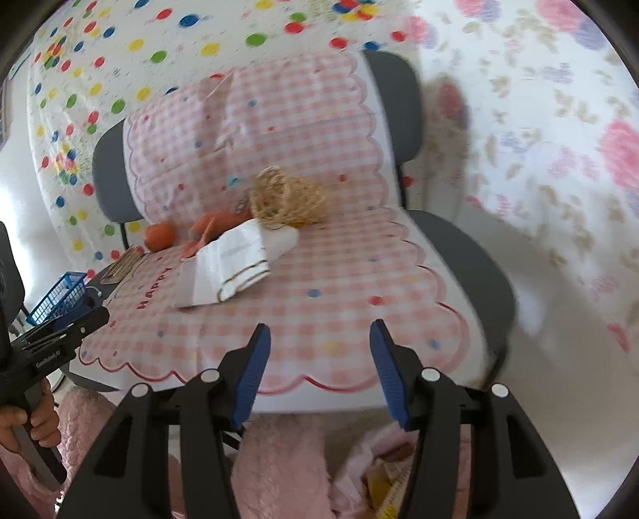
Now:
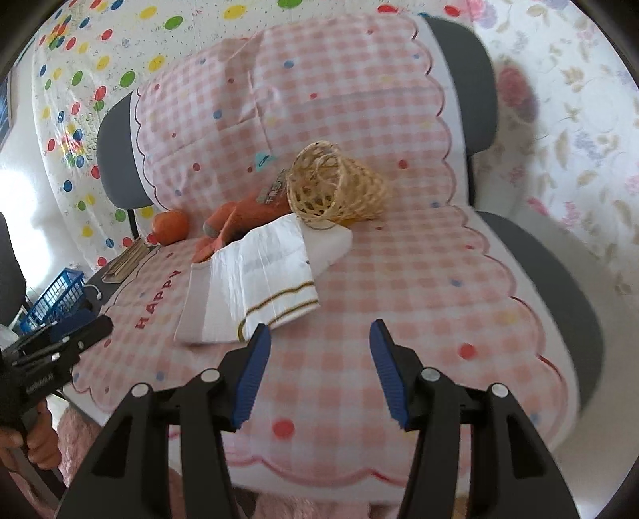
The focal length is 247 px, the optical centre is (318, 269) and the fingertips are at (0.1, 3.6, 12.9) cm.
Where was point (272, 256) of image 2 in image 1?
[239, 247]
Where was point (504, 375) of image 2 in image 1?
[405, 316]
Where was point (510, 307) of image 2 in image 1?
[416, 271]
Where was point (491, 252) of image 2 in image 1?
[408, 238]
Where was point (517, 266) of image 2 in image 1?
[429, 245]
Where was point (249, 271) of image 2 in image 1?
[224, 257]
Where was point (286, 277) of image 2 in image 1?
[248, 259]
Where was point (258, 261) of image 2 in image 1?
[230, 251]
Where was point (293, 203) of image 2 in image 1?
[255, 212]
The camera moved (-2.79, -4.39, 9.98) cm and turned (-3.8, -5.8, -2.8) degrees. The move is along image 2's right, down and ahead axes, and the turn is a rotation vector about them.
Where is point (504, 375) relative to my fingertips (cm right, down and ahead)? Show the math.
In image 1: (405, 316)
Lens distortion: too large to triangulate
Depth: about 13.4 cm
Right of the camera: about 14.0 cm
Down from the camera: about 8.0 cm
Offset = (right, down, depth) - fingertips = (14.0, 8.0, 13.4) - (0.1, 3.6, 12.9) = (13.9, 4.4, 0.5) cm
Is that point where the fingertips would close? no
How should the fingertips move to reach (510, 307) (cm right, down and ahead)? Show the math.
In image 1: (416, 271)
Lens distortion: too large to triangulate
Depth: about 17.7 cm
Right of the camera: about 17.9 cm
Down from the camera: about 3.5 cm
Offset = (right, down, depth) - fingertips = (17.9, 3.5, 17.7) - (0.1, 3.6, 12.9) = (17.8, -0.1, 4.8) cm
Is that point where the fingertips would close? no
